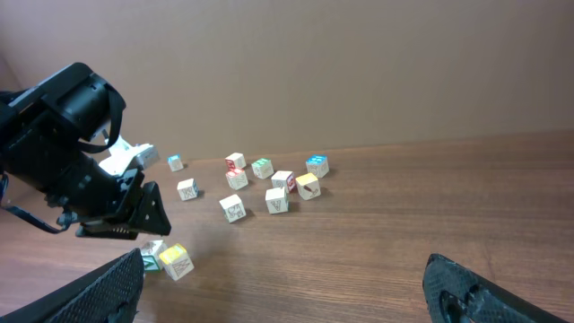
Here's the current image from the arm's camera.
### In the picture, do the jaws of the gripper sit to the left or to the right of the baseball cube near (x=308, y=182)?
left

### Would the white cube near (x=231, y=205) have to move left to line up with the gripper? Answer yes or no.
no

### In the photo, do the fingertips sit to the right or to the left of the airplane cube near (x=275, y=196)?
right

